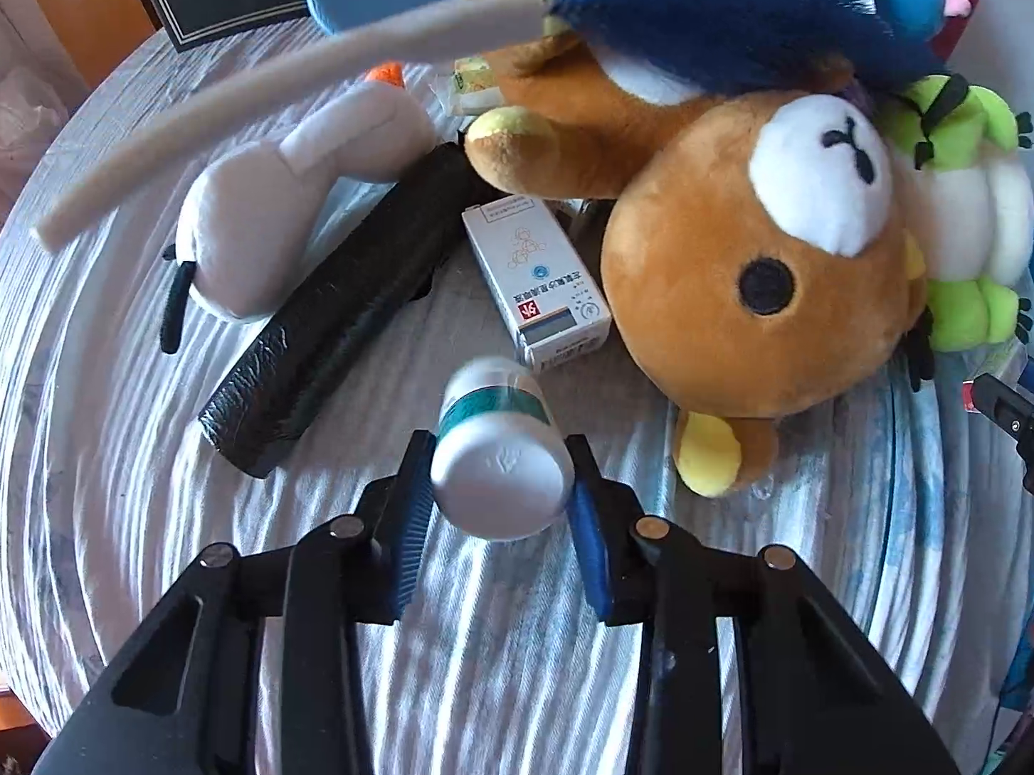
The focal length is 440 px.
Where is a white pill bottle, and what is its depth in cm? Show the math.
Position in the image: (497, 454)
Endpoints: (430, 473), (558, 428)
Span in pixels = √((558 − 430)² + (473 − 428)²) = 136 px
True span ≈ 3.2 cm
Distance = focal length × true span / span in pixels = 440 × 3.2 / 136 = 10.4 cm
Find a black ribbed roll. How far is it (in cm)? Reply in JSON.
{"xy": [339, 300], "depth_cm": 15.0}
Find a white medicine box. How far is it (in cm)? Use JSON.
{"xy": [536, 279], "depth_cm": 14.4}
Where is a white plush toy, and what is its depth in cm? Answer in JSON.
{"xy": [282, 207], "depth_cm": 14.4}
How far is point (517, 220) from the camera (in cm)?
15.1
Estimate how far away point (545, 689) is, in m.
0.119
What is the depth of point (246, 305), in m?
0.150
